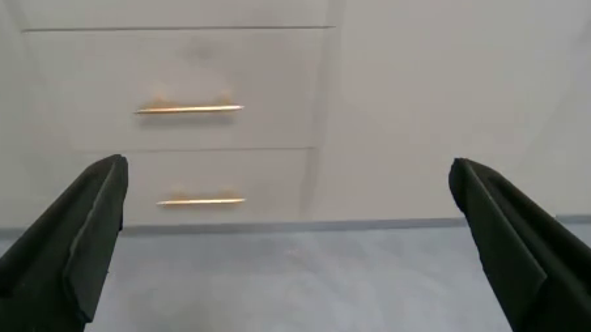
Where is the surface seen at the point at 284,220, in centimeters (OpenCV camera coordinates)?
(-2.8, 12.3, 96.6)

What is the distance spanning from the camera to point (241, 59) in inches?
24.50

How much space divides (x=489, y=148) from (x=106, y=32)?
714mm

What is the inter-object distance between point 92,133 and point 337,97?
41.2 centimetres

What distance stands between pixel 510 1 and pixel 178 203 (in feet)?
2.162

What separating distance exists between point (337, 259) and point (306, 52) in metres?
0.490

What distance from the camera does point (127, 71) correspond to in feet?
1.996

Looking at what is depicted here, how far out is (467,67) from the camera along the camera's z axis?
0.695 metres

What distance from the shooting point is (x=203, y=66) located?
620 mm

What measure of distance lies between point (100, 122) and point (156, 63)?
156 mm

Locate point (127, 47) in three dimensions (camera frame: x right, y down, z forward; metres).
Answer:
(-0.235, -0.165, 0.579)

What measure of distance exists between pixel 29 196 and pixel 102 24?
450mm

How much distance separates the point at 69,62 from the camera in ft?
1.908

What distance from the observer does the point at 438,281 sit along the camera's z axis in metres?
0.933

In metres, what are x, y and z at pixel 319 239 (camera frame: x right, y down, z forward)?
(0.051, 0.167, 0.967)

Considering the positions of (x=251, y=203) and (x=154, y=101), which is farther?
(x=251, y=203)

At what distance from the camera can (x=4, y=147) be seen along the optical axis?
2.269 ft

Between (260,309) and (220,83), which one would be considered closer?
(220,83)

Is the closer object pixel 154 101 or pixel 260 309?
pixel 154 101

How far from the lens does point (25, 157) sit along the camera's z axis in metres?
0.716

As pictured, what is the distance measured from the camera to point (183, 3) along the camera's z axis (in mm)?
543
